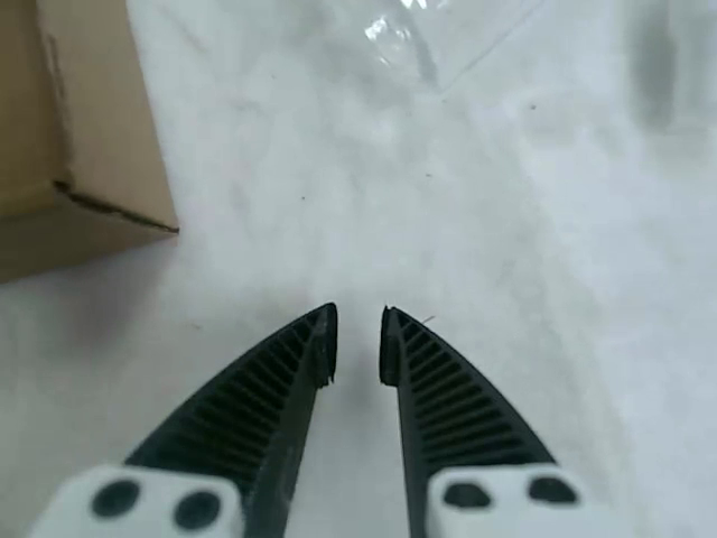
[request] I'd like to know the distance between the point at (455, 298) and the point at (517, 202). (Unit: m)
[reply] About 0.041 m.
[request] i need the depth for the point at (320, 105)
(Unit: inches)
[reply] About 7.3 in.
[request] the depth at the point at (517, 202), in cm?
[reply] About 17.8 cm.
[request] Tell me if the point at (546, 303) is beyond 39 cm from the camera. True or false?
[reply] False.
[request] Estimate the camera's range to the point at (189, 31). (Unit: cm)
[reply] About 18.9 cm.
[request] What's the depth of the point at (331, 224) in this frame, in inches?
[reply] About 7.0 in.
